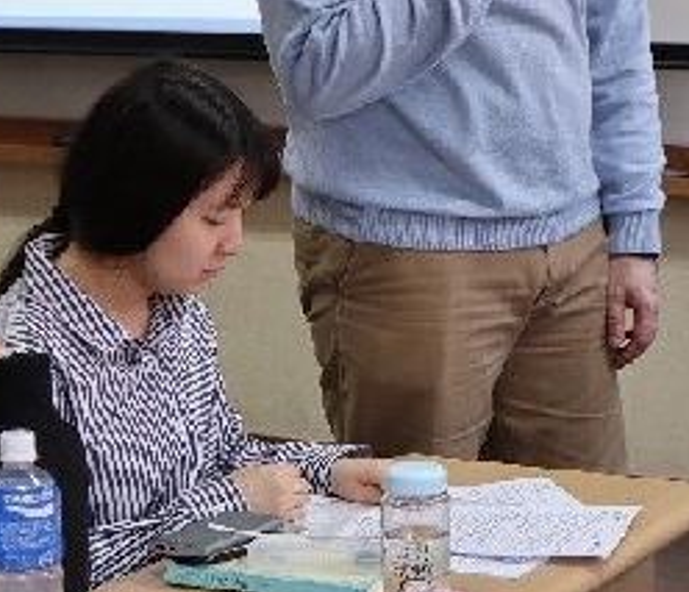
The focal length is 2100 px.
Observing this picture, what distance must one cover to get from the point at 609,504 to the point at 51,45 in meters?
2.95

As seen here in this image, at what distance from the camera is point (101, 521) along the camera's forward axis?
2179mm

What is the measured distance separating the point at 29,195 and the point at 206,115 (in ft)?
9.77

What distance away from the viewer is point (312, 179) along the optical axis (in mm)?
2560

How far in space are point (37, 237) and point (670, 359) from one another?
8.00ft

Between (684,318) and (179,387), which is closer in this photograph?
(179,387)

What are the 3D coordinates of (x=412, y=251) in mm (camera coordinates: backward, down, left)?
(-2496, -53, -81)

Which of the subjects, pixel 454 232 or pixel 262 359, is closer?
pixel 454 232

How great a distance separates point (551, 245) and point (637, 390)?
2.01 meters

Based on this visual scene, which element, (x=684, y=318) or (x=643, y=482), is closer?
(x=643, y=482)

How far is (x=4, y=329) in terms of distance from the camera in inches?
85.9

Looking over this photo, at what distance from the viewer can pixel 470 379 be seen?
99.9 inches

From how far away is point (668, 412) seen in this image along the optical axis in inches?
177

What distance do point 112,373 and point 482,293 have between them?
506 mm

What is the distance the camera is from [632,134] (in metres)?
2.74

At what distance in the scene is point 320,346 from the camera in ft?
8.71

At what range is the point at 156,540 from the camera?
2.13 meters

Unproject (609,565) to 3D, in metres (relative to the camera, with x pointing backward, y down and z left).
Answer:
(-2.02, 0.26, -0.26)

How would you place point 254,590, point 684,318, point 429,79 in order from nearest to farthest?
1. point 254,590
2. point 429,79
3. point 684,318

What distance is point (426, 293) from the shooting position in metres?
2.49

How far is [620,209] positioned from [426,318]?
366 mm

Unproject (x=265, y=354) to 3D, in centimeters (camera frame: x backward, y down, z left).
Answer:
(-496, 14, 18)

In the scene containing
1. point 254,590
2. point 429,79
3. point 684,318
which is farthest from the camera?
point 684,318
